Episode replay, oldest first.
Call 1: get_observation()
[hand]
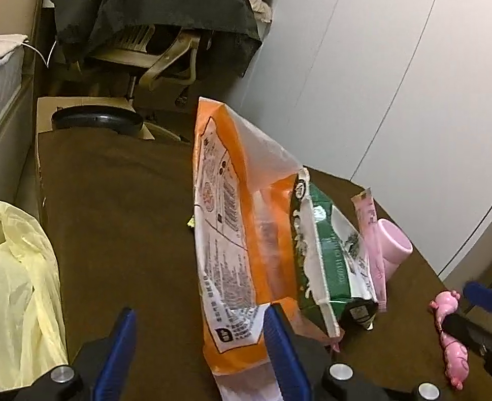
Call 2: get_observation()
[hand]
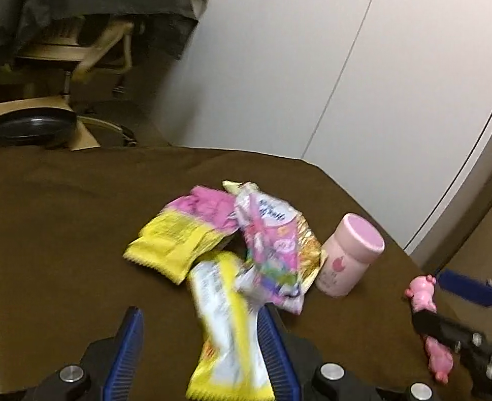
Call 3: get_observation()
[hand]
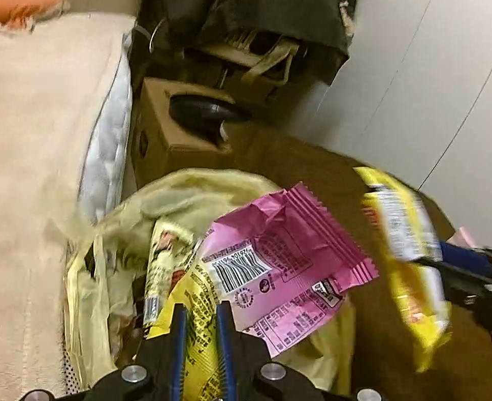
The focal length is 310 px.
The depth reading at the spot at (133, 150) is 1.082 m.
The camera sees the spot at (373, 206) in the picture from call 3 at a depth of 0.159 m.
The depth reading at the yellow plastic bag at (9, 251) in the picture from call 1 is 0.174 m.
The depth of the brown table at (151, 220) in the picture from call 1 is 0.252 m.
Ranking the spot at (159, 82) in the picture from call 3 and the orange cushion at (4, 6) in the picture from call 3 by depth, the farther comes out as the spot at (159, 82) in the picture from call 3.
